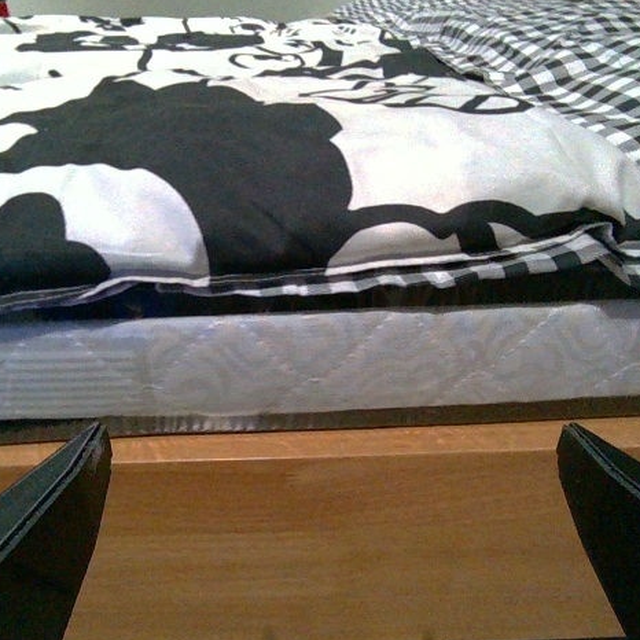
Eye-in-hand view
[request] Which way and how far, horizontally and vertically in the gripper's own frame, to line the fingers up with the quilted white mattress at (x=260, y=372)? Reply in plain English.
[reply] Move the gripper 2.0 centimeters left and 7.5 centimeters down.
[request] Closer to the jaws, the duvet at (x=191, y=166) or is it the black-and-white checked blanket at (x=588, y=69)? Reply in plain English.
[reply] Looks like the duvet.
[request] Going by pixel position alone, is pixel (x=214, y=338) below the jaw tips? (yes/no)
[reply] No.
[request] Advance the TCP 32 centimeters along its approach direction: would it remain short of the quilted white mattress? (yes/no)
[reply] no
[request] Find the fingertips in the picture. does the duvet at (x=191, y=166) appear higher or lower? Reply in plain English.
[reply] In the picture, the duvet at (x=191, y=166) appears higher than the fingertips.
